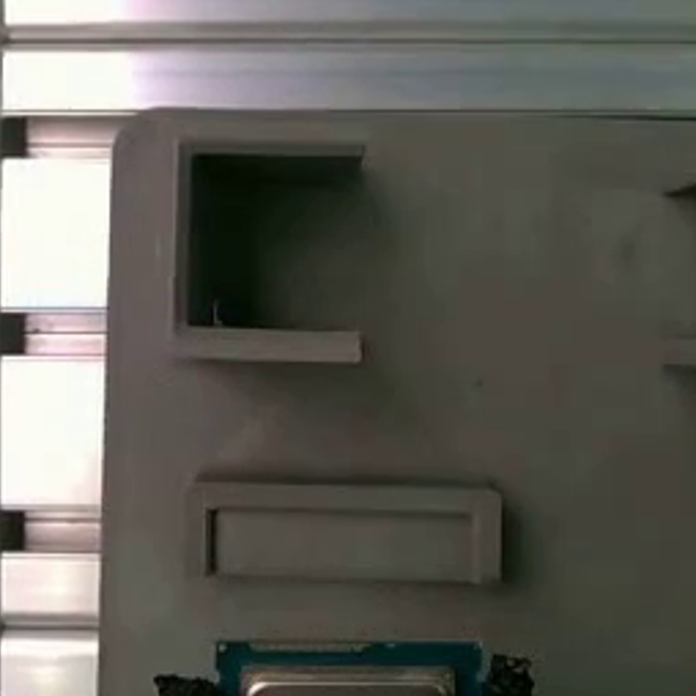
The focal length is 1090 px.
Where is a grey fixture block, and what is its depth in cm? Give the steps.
Location: (250, 530)
Opposite edges: (190, 528), (500, 537)
Apparent size = √((500 - 190)² + (537 - 528)²) = 310 px
Physical size ≈ 5.7 cm
Distance from the camera = focal length × physical size / apparent size = 1090 × 5.7 / 310 = 20.0 cm
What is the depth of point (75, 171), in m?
0.219
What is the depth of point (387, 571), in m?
0.201
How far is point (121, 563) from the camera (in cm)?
21.1
